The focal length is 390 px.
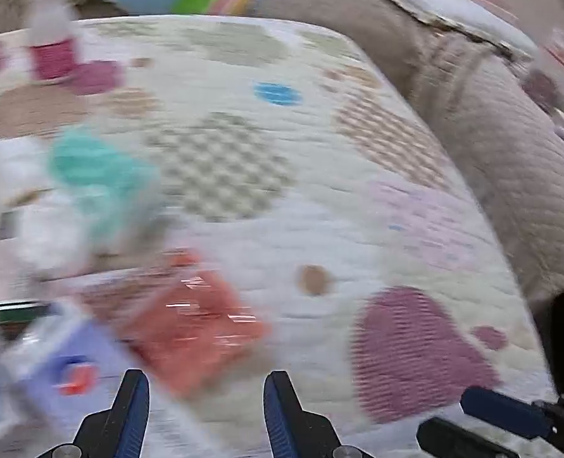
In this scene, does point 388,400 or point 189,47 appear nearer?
point 388,400

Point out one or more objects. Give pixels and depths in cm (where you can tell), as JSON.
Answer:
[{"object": "quilted table cover", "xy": [337, 67], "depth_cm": 43.8}, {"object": "orange wrapper", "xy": [198, 329], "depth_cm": 18.3}, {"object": "lilac carton", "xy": [65, 364], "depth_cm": 14.0}, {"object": "sofa", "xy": [527, 117]}, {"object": "teal packet", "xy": [103, 181], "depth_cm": 19.3}, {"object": "red-and-white bottle", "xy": [50, 29], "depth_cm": 26.7}]

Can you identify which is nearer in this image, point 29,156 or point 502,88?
point 29,156

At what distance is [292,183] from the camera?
28.5cm

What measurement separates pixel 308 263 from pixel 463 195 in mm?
201

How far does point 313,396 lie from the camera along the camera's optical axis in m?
0.191

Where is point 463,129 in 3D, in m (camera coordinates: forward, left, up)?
(0.994, -0.515, 0.291)

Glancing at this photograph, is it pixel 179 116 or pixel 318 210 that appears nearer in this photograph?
pixel 318 210

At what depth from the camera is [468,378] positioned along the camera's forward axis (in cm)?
22.5

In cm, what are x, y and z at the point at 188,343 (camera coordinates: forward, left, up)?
(17.8, 4.5, -5.5)

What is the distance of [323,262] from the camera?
24.8cm

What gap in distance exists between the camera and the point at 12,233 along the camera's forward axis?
0.159 meters

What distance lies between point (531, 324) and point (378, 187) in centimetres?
17.8

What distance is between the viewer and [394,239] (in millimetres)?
280

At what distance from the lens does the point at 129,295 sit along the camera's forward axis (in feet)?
0.576

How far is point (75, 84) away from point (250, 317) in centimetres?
27.3

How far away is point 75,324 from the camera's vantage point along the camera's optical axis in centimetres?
15.1

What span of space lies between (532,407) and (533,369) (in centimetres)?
9.8
